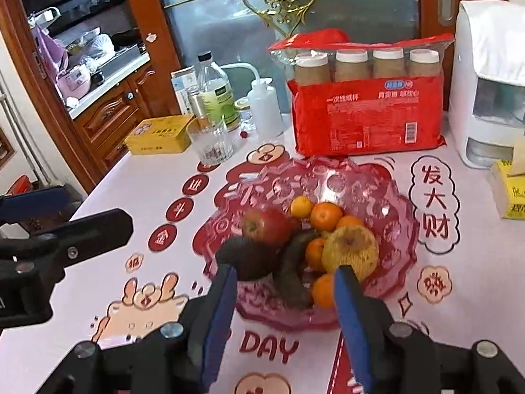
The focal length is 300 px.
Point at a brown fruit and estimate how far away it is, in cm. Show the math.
Pixel: (350, 245)
Edges: (325, 244), (378, 258)
Apparent size = sqrt((378 - 325)^2 + (258 - 244)^2) = 55 px
Actual size ≈ 6.4 cm
Depth = focal length * actual size / apparent size = 300 * 6.4 / 55 = 34.9 cm
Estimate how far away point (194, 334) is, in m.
0.07
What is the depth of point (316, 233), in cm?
40.7
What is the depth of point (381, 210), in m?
0.40
